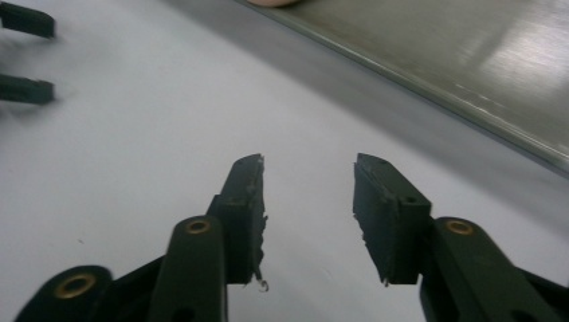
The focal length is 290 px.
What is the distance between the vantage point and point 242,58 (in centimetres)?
25.7

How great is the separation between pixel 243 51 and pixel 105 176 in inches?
6.08

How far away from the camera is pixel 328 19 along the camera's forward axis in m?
0.26

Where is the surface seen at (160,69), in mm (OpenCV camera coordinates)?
(-112, -84, 264)

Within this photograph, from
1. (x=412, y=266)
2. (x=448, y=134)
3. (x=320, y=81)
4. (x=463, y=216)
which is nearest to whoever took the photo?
(x=412, y=266)

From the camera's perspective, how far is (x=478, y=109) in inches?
7.98

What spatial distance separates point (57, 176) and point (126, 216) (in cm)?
7.6

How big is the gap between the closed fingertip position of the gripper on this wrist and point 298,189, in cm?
9.0

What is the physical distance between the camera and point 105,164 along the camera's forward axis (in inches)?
9.09

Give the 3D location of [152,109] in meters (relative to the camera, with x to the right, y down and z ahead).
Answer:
(-0.112, -0.045, 0.247)

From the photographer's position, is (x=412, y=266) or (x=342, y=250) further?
(x=342, y=250)

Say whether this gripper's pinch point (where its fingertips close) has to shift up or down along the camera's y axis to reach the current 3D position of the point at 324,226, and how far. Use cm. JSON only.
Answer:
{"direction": "down", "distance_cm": 3.4}

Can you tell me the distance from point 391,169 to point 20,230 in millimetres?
263

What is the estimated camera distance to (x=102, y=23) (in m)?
0.30

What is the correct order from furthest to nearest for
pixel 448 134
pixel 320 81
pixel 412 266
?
pixel 320 81
pixel 448 134
pixel 412 266

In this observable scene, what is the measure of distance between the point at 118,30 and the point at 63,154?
5.48 inches

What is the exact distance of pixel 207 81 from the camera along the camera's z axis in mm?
251

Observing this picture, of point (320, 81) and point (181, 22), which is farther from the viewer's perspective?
point (181, 22)

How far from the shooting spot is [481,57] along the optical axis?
22.4 centimetres

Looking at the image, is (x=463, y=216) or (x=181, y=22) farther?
(x=181, y=22)

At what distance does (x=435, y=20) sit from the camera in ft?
0.80

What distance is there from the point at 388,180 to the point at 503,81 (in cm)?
19.5

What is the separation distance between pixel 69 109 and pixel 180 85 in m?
0.10

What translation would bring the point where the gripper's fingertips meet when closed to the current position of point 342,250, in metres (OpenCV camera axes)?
(0.028, 0.047, 0.070)

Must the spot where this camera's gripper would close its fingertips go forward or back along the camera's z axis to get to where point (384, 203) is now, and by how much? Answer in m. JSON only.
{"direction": "back", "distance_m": 0.033}

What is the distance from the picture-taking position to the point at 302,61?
0.25 m

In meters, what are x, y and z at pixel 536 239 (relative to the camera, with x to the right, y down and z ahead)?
(0.150, 0.046, 0.172)
